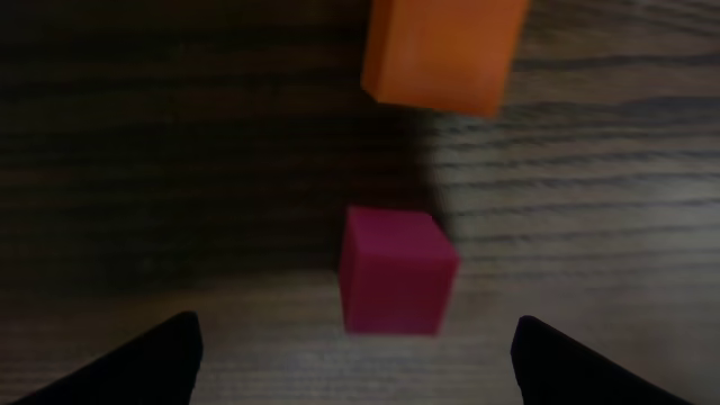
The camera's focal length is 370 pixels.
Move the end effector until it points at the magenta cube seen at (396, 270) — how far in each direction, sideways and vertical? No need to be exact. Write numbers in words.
right ten millimetres, up twenty-two millimetres
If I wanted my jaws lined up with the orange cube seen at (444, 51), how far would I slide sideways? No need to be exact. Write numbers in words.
right seventeen millimetres
